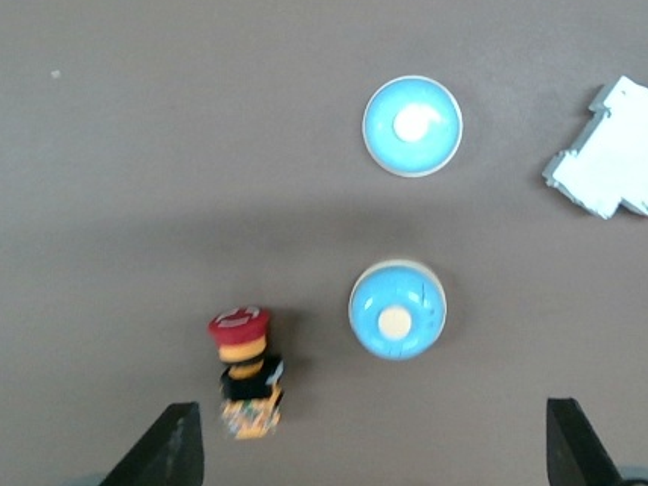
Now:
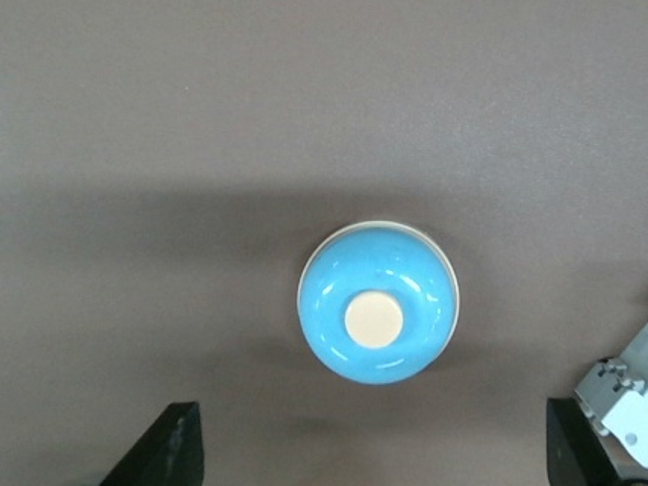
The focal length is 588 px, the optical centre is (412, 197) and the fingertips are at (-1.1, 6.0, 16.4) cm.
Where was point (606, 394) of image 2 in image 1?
[556, 163]
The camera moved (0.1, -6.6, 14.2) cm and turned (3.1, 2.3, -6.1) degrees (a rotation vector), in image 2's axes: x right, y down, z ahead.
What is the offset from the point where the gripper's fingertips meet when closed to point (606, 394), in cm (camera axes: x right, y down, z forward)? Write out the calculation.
Match in image 1: (556, 163)
Lens distortion: small
Without the rotation = (556, 163) rotated by (-3.1, -2.3, 6.1) degrees = (532, 209)
Parallax in y = 209 - 394 = -185 px
Pixels from centre = 209 - 197 = 12 px
Depth = (focal length * move down - pixels from centre * move ahead) / parallax = (588 * (-6.6) - 12 * 14.2) / (-185) = (-3880.8 - 170.4) / (-185) = -4051.2 / (-185) = 21.9 cm
Right of the camera = (x - centre x) * depth / focal length = (606 - 412) * 21.9 / 588 = 7.2 cm
Down from the camera = (y - centre y) * depth / focal length = (394 - 197) * 21.9 / 588 = 7.3 cm
Offset = (right, down, depth) - fingertips = (7.2, 7.3, 21.9) - (-1.1, 6.0, 16.4) = (8.3, 1.3, 5.5) cm
Between the fingers? no
